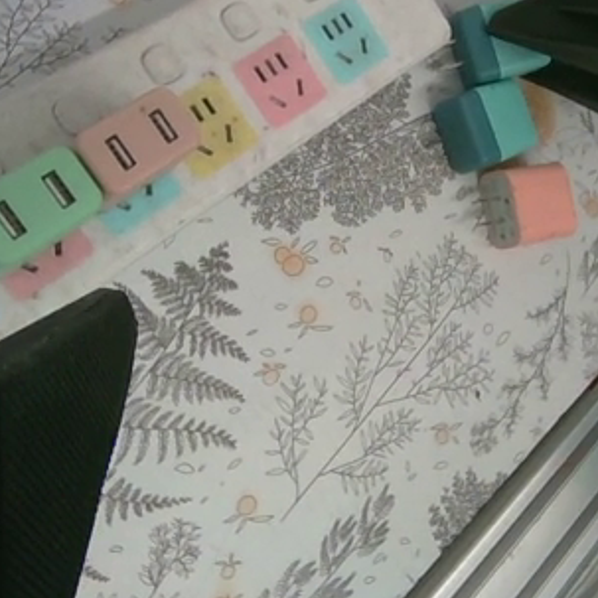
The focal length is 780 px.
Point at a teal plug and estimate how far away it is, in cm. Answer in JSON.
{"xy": [484, 125], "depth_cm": 40.4}
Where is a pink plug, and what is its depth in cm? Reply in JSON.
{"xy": [529, 200], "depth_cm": 41.0}
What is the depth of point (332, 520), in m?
0.358
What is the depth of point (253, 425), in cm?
34.7
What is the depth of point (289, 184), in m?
0.373
